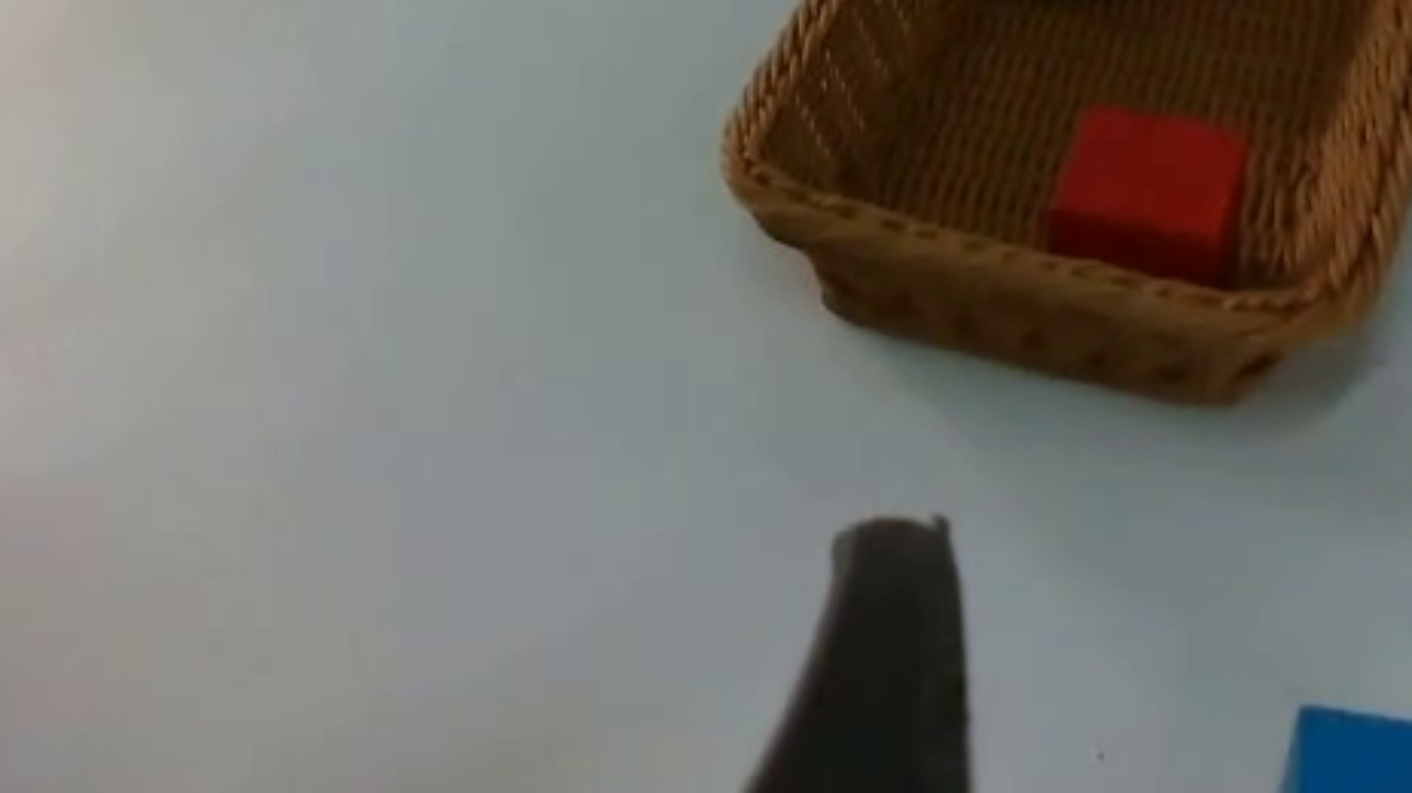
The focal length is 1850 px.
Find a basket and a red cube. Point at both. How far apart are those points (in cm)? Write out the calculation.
Basket: at (898, 135), depth ≈ 63.1 cm
Red cube: at (1148, 184), depth ≈ 53.2 cm
Gap in the image plane ≈ 6.7 cm
Depth gap = 63.1 - 53.2 = 9.9 cm
Distance = sqrt(gap in the image plane^2 + depth gap^2) = sqrt(6.7^2 + 9.9^2) = 12.0 cm
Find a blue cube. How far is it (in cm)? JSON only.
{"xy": [1358, 770], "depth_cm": 41.5}
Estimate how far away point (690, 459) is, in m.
0.55
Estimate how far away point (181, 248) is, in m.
0.63
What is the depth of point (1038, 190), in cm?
61.0
